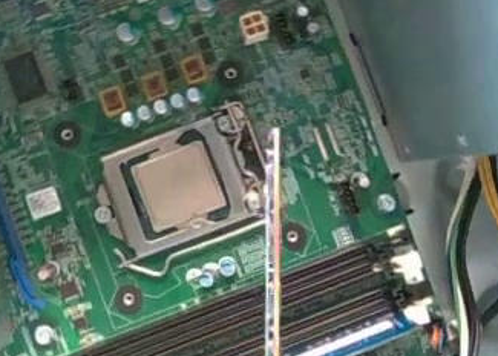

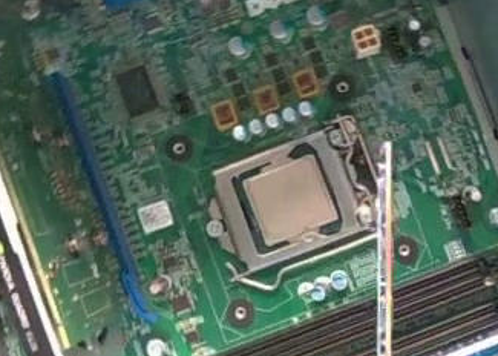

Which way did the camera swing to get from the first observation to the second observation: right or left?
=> left
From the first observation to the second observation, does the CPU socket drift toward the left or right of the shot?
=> right
